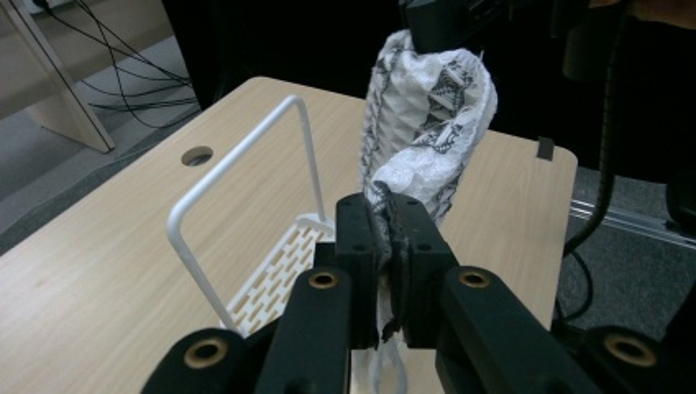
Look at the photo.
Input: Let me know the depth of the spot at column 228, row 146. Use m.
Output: roughly 0.565 m
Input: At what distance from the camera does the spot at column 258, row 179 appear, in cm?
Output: roughly 50.9 cm
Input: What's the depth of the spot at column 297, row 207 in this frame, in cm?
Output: roughly 46.6 cm
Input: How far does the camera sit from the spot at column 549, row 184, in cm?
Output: roughly 46.9 cm
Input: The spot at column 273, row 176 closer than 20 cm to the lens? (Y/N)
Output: N
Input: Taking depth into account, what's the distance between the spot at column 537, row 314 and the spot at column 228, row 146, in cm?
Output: roughly 47.6 cm
